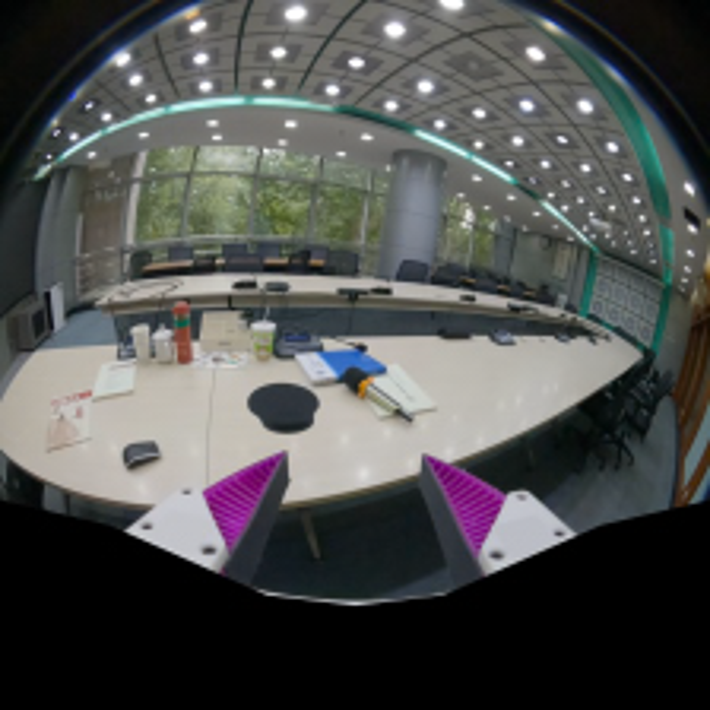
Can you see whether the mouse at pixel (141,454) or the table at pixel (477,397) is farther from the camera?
The table.

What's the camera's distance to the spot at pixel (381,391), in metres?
0.836 m.

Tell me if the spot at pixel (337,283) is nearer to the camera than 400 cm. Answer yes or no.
Yes.

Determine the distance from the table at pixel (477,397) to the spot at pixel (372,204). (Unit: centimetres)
604.3 cm.

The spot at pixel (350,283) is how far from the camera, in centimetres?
277.1 cm.

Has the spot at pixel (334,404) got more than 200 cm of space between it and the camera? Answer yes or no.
No.

